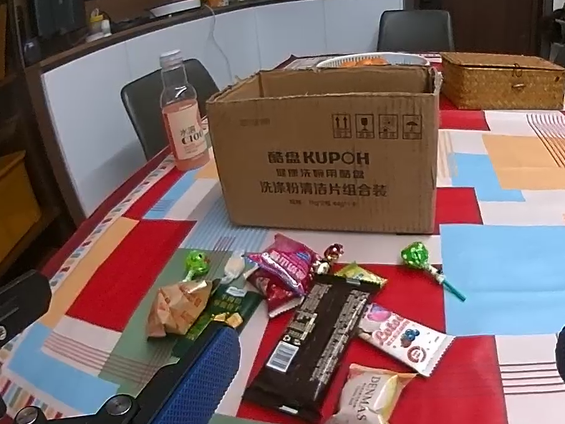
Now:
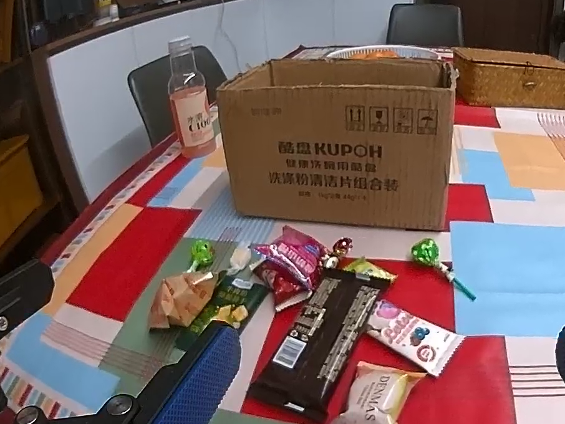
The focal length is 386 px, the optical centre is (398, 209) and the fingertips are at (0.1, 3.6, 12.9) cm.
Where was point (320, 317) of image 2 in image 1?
[312, 321]
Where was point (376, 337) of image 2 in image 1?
[367, 340]
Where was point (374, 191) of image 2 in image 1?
[363, 197]
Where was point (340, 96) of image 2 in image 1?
[326, 105]
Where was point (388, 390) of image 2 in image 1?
[379, 390]
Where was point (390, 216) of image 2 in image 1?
[380, 221]
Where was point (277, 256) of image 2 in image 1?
[269, 263]
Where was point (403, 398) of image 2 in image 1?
[394, 398]
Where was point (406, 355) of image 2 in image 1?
[397, 356]
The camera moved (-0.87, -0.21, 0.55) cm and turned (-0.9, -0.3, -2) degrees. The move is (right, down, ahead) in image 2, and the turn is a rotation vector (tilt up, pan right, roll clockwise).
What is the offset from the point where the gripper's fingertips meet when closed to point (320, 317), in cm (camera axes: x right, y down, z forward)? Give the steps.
Match in image 1: (312, 321)
Lens distortion: small
With the camera's turn undone = (312, 321) rotated by (0.9, 0.3, 2) degrees = (311, 311)
Parallax in x = 311 − 320 = -9 px, too small to triangulate
Depth by eye ≈ 27.5 cm
Right of the camera ≈ -5.8 cm
Down from the camera ≈ 8.0 cm
From the fingertips = (right, down, depth) − fingertips = (-5.8, 8.0, 27.5) − (0.1, 3.6, 12.9) = (-5.9, 4.4, 14.6) cm
Between the fingers? no
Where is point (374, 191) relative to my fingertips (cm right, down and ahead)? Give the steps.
Match in image 1: (363, 197)
Lens distortion: small
With the camera's turn undone = (363, 197) rotated by (0.9, 0.3, 2) degrees = (366, 190)
Parallax in x = 366 − 374 = -8 px, too small to triangulate
Depth by eye ≈ 37.3 cm
Right of the camera = (x − centre x) × depth ÷ focal length = (374 − 398) × 37.3 ÷ 386 = -2.3 cm
Down from the camera = (y − centre y) × depth ÷ focal length = (191 − 209) × 37.3 ÷ 386 = -1.7 cm
From the fingertips = (right, down, depth) − fingertips = (-2.3, -1.7, 37.3) − (0.1, 3.6, 12.9) = (-2.4, -5.3, 24.4) cm
Between the fingers? no
